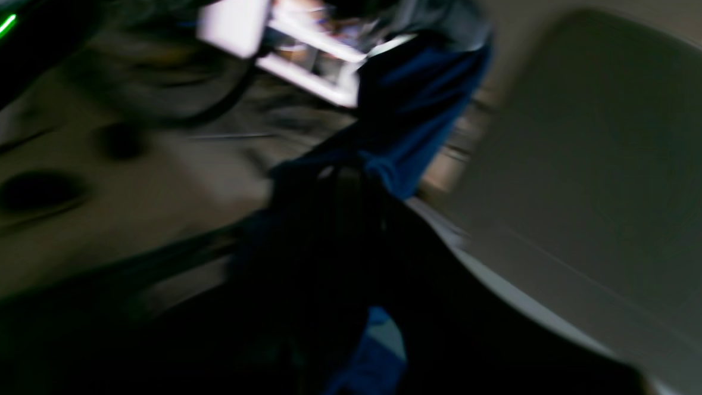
distance camera to the spot at pixel [623, 123]:
17.1 inches
more distant: the spot at pixel [56, 86] or the spot at pixel [70, 249]:
the spot at pixel [56, 86]
the spot at pixel [183, 270] z distance from camera:
17.3 inches
line length the spot at pixel [56, 86] to the spot at pixel [70, 249]:
16.2 inches
distance between the spot at pixel [183, 270] and the spot at pixel [623, 123]:
24.7 inches
the spot at pixel [150, 248] depth value:
17.7 inches
the spot at pixel [549, 143] depth estimate:
19.7 inches
